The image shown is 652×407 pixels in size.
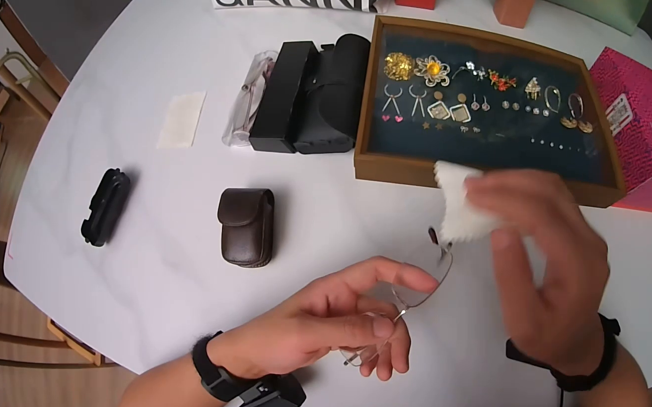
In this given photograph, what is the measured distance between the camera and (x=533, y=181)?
0.138m

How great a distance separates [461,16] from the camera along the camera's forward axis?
1.428 ft

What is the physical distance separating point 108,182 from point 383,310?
408 mm

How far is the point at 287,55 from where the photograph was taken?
1.259 ft

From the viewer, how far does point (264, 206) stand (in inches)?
11.79

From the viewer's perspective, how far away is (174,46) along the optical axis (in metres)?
0.482

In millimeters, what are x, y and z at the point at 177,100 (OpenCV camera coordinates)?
(-233, -156, 415)

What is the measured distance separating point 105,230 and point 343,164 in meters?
0.343

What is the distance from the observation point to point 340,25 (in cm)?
44.0

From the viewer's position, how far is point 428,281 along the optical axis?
200 millimetres

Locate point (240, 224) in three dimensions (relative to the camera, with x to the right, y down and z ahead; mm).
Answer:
(-84, 21, 294)

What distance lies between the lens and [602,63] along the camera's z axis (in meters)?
0.274

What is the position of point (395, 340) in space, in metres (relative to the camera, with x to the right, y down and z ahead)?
(0.046, 0.095, 0.191)

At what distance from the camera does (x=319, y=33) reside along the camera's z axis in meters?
0.433

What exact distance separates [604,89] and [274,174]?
48.4cm
